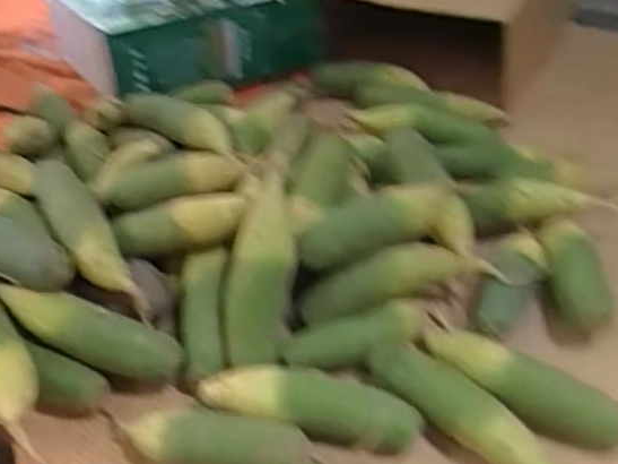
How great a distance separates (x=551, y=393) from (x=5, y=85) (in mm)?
1170

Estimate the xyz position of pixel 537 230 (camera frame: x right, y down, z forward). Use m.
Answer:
(0.289, -0.002, 0.898)

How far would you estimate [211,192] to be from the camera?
2.675ft

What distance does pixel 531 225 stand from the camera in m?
0.909

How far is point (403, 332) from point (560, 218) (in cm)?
26.5

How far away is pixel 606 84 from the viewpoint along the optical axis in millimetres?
1331

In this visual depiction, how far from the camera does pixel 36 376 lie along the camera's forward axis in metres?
0.730

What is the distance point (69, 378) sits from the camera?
744 mm

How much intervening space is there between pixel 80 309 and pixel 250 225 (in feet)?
0.651

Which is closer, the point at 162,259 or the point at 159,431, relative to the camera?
the point at 159,431

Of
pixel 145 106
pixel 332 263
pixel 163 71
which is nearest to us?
pixel 332 263

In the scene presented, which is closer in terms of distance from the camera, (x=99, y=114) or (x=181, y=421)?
(x=181, y=421)

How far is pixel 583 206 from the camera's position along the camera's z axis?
2.828 ft

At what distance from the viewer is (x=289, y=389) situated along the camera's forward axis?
71.0 cm

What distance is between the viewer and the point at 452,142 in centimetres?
102.3

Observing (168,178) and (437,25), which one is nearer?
(168,178)

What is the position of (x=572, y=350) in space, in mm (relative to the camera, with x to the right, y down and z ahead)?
(292, 131, 783)

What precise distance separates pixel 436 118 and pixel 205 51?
0.389m

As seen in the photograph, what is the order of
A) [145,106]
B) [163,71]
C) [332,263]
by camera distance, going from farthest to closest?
[163,71]
[145,106]
[332,263]

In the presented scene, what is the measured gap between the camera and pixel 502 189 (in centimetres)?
89.3

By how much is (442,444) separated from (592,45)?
0.957 m

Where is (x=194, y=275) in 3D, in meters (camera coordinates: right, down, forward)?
(-0.132, 0.051, 0.822)

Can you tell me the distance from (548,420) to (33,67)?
3.716ft
